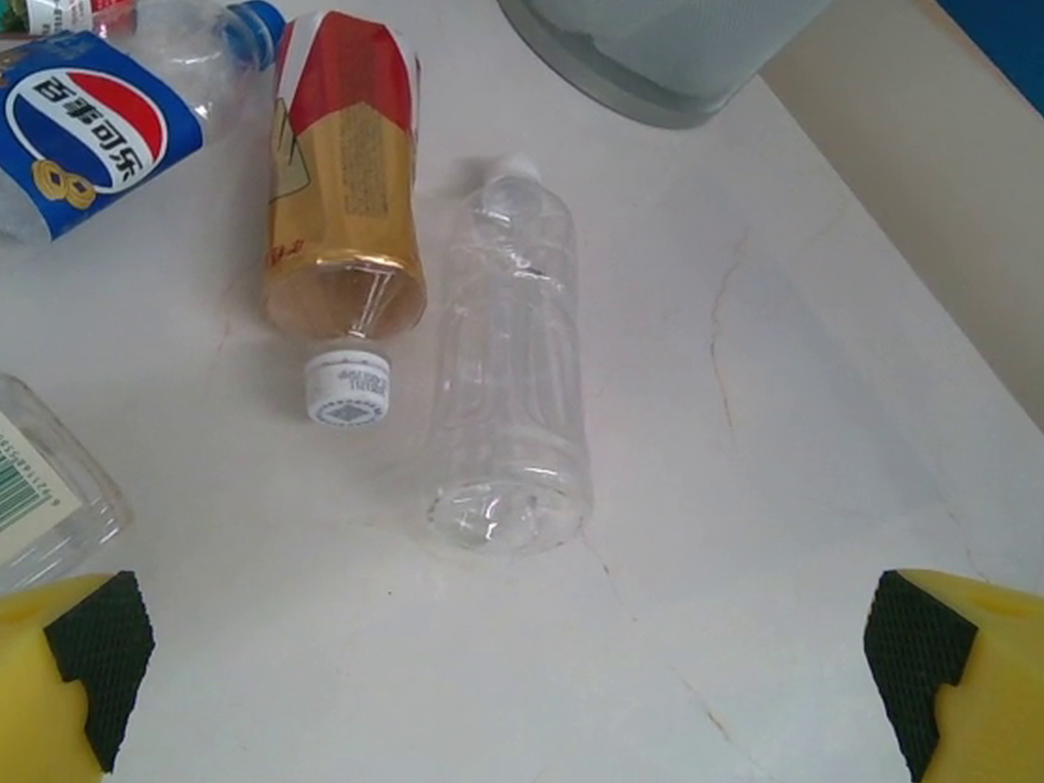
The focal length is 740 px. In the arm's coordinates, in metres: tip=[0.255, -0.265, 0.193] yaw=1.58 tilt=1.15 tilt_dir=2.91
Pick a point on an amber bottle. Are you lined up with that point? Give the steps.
Amber bottle: pixel (345, 169)
Going straight down, the gripper lands at: (231, 770)
Error right in the image ≈ -0.009 m (measured in the arm's xy plane; from this camera angle, the point appears right of the landing spot)
Error up in the image ≈ 0.192 m
Image right, in the arm's axes = (cos(yaw), sin(yaw)) = (cos(1.58), sin(1.58)) = (-0.009, 1.000)
Image up, in the arm's axes = (-sin(yaw), cos(yaw)) = (-1.000, -0.009)
Move = error right × image right + error up × image up = -0.009 × (-0.009, 1.000) + 0.192 × (-1.000, -0.009) = (-0.192, -0.011) m
Target = tip + move = (0.255, -0.265) + (-0.192, -0.011) = (0.063, -0.276) m
Distance to move = √((-0.192)² + (-0.011)²) = 0.192 m
Lined up (within 0.02 m)? 0.192 ≥ 0.02, so no
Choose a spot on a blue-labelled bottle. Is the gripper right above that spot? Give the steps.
Blue-labelled bottle: pixel (49, 133)
Going straight down, the gripper lands at: (231, 770)
Error right in the image ≈ -0.108 m
Error up in the image ≈ 0.180 m
Image right, in the arm's axes = (cos(yaw), sin(yaw)) = (cos(1.58), sin(1.58)) = (-0.009, 1.000)
Image up, in the arm's axes = (-sin(yaw), cos(yaw)) = (-1.000, -0.009)
Move = error right × image right + error up × image up = -0.108 × (-0.009, 1.000) + 0.180 × (-1.000, -0.009) = (-0.179, -0.110) m
Target = tip + move = (0.255, -0.265) + (-0.179, -0.110) = (0.076, -0.375) m
Distance to move = √((-0.179)² + (-0.110)²) = 0.210 m
Lined up (within 0.02 m)? 0.210 ≥ 0.02, so no
